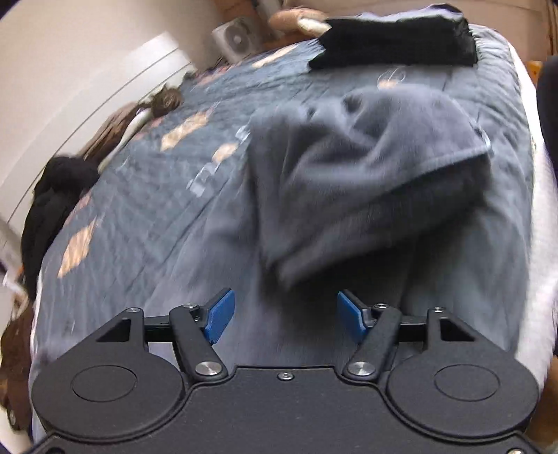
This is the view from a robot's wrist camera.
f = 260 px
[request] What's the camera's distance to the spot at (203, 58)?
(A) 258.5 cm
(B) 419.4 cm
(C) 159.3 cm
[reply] (C) 159.3 cm
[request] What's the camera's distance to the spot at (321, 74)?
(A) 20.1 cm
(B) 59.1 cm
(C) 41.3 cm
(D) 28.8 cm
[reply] (B) 59.1 cm
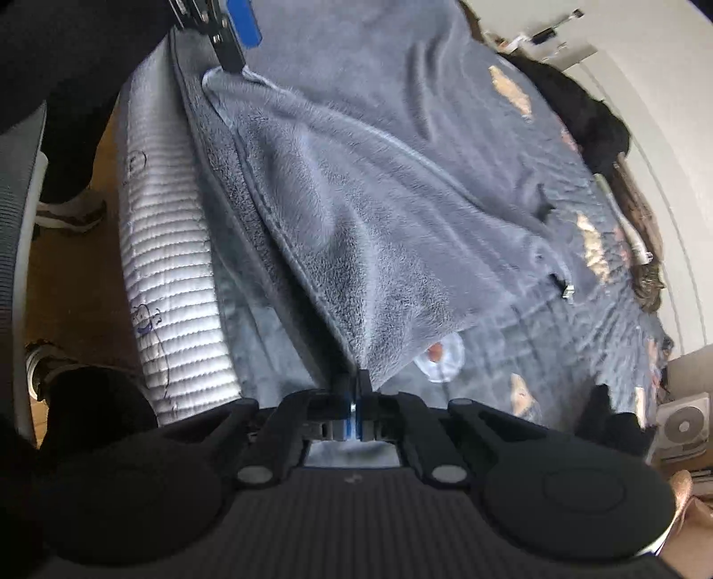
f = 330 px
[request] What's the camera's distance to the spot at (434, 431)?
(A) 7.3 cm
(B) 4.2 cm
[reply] (A) 7.3 cm
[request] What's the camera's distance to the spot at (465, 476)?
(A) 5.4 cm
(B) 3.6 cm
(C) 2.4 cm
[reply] (A) 5.4 cm
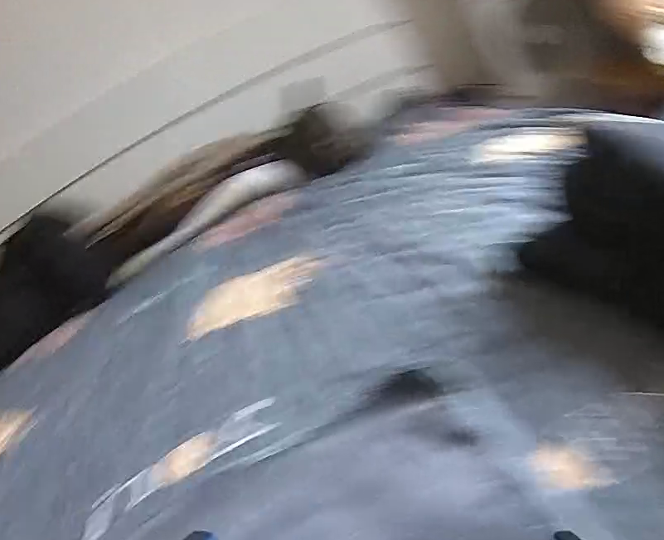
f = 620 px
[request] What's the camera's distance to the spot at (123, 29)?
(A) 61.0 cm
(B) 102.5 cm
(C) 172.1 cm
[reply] (C) 172.1 cm
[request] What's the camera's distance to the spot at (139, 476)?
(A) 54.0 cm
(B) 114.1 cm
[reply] (A) 54.0 cm
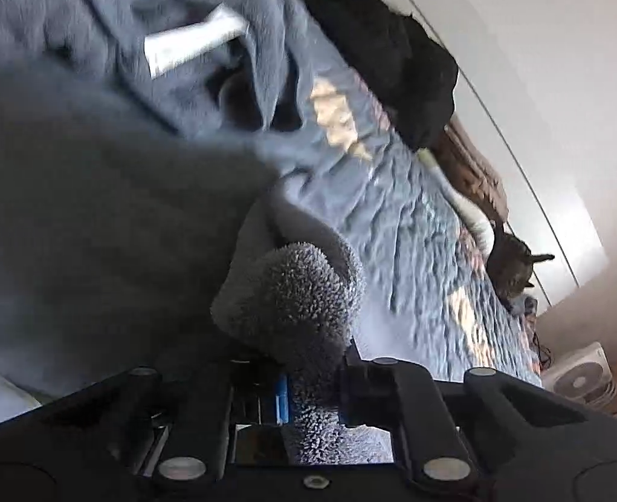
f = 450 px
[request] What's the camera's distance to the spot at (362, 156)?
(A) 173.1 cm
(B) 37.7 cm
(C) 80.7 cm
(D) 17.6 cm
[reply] (C) 80.7 cm
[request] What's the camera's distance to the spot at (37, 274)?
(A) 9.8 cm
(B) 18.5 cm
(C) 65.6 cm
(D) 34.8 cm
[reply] (B) 18.5 cm
